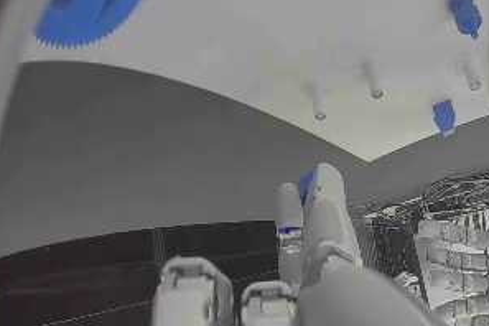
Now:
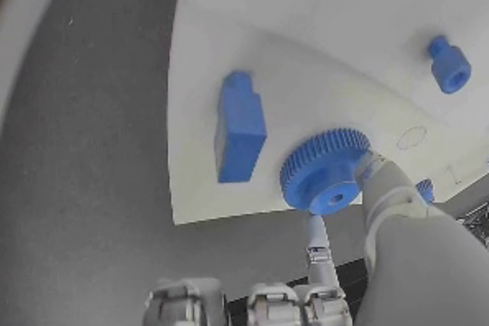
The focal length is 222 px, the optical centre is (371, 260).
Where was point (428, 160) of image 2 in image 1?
[322, 22]
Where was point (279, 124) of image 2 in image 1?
out of view
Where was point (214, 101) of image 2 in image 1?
out of view
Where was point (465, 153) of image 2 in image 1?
[396, 54]
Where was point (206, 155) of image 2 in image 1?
out of view
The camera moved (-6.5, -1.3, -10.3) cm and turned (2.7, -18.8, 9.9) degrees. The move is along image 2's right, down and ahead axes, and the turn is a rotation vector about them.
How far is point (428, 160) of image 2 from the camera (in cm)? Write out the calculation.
Same point in image 1: (322, 22)
Lens distortion: too large to triangulate
Depth ≈ 19.8 cm
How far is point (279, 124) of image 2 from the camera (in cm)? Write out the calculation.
Same point in image 1: out of view, so can't triangulate
Depth ≈ 8.8 cm
